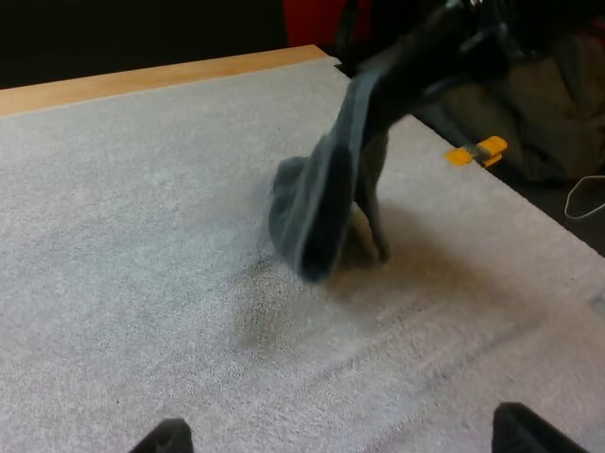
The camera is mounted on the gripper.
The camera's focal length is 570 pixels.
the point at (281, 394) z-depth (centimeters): 42.3
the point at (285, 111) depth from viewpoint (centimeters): 67.1
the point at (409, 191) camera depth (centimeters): 62.2
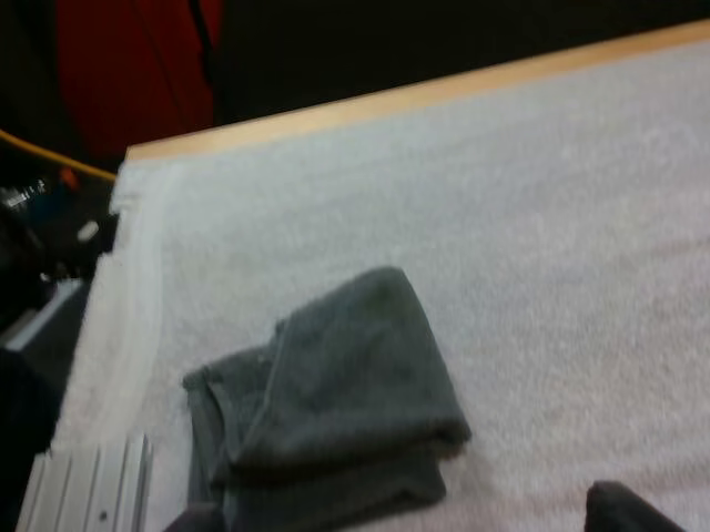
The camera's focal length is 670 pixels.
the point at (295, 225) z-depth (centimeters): 55.9
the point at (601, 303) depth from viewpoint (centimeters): 45.5
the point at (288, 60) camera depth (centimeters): 101.9
